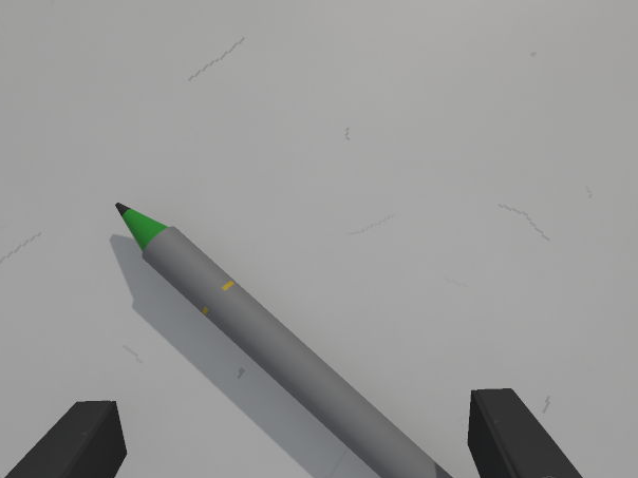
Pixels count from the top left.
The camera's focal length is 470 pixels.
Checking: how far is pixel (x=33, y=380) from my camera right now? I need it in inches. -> 4.7 in
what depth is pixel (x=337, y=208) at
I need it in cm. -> 13.2 cm
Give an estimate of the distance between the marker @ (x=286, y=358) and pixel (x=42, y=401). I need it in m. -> 0.063 m
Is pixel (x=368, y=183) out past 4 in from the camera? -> yep
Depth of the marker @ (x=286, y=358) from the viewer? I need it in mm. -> 113 mm
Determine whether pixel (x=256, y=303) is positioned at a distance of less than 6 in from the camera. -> yep
